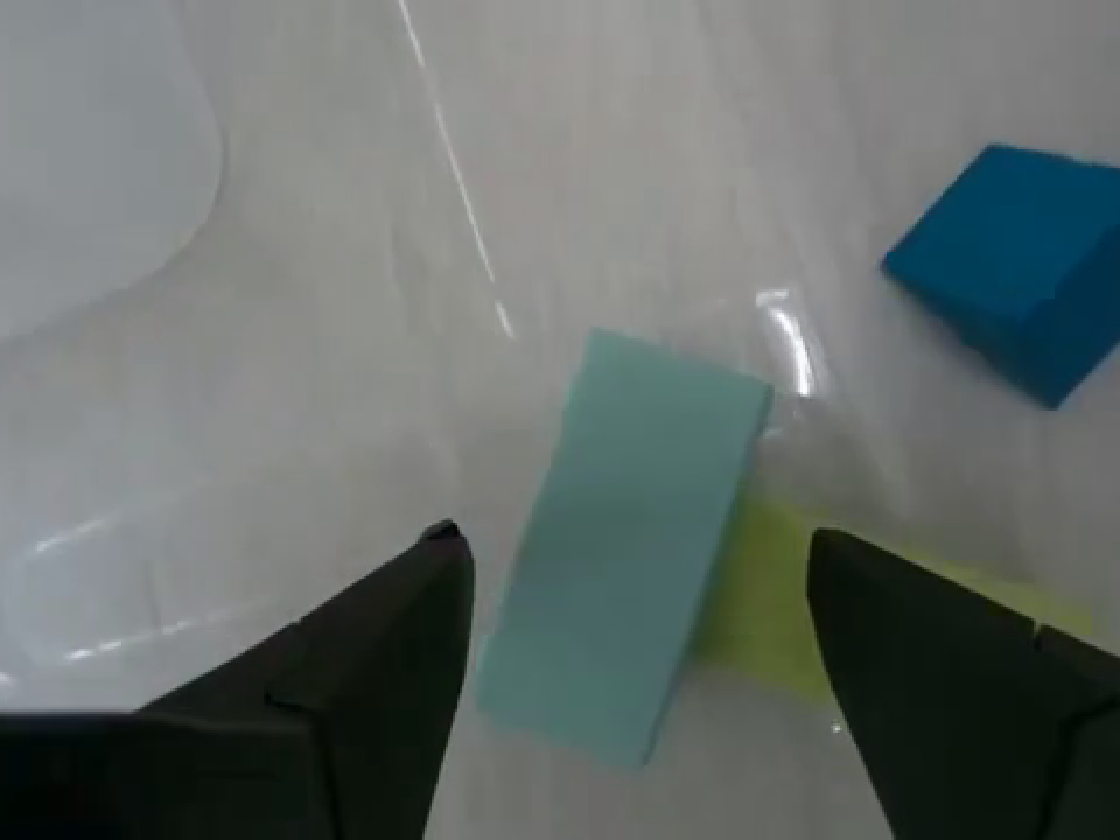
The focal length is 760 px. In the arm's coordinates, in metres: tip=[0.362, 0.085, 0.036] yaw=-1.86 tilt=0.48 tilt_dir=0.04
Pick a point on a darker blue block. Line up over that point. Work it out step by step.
Darker blue block: at (1032, 262)
Spot straight below the gripper: (645, 558)
Error right in the image ≈ 0.060 m
Error up in the image ≈ 0.045 m
Image right, in the arm's axes = (cos(yaw), sin(yaw)) = (cos(-1.86), sin(-1.86)) = (-0.285, -0.958)
Image up, in the arm's axes = (-sin(yaw), cos(yaw)) = (0.958, -0.285)
Move = error right × image right + error up × image up = 0.060 × (-0.285, -0.958) + 0.045 × (0.958, -0.285) = (0.026, -0.070) m
Goal = tip + move = (0.362, 0.085) + (0.026, -0.070) = (0.388, 0.015) m
Length of the move = √(0.026² + (-0.070)²) = 0.075 m
Lined up before the move (within 0.02 m)? 0.075 ≥ 0.02, so no
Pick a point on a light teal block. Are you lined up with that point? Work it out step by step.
Light teal block: at (617, 572)
Spot straight below the gripper: (645, 558)
Error right in the image ≈ -0.005 m
Error up in the image ≈ -0.002 m
Image right, in the arm's axes = (cos(yaw), sin(yaw)) = (cos(-1.86), sin(-1.86)) = (-0.285, -0.958)
Image up, in the arm's axes = (-sin(yaw), cos(yaw)) = (0.958, -0.285)
Move = error right × image right + error up × image up = -0.005 × (-0.285, -0.958) + (-0.002) × (0.958, -0.285) = (0.000, 0.005) m
Goal = tip + move = (0.362, 0.085) + (0.000, 0.005) = (0.362, 0.090) m
Length of the move = √(0.000² + 0.005²) = 0.005 m
Lined up (within 0.02 m)? 0.005 < 0.02, so yes
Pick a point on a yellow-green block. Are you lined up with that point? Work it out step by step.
Yellow-green block: at (766, 605)
Spot straight below the gripper: (645, 558)
Error right in the image ≈ 0.018 m
Error up in the image ≈ -0.009 m
Image right, in the arm's axes = (cos(yaw), sin(yaw)) = (cos(-1.86), sin(-1.86)) = (-0.285, -0.958)
Image up, in the arm's axes = (-sin(yaw), cos(yaw)) = (0.958, -0.285)
Move = error right × image right + error up × image up = 0.018 × (-0.285, -0.958) + (-0.009) × (0.958, -0.285) = (-0.014, -0.015) m
Goal = tip + move = (0.362, 0.085) + (-0.014, -0.015) = (0.348, 0.070) m
Length of the move = √((-0.014)² + (-0.015)²) = 0.021 m
Lined up (within 0.02 m)? 0.021 ≥ 0.02, so no
